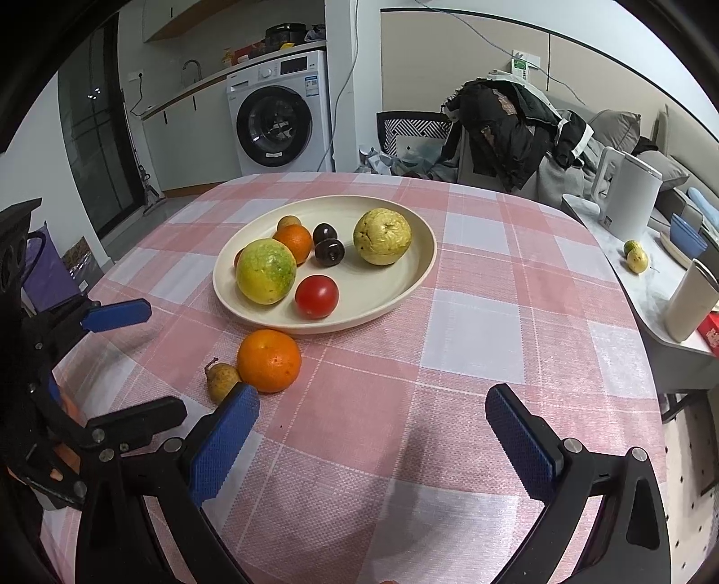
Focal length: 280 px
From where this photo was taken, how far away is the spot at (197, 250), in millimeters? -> About 282mm from the camera.
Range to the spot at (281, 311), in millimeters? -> 207mm or so.
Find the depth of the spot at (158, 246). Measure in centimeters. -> It's about 30.1cm away.
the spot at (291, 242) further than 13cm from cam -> Yep.
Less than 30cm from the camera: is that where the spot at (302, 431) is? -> Yep.
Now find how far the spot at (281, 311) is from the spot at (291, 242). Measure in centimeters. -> 6.2cm or so.
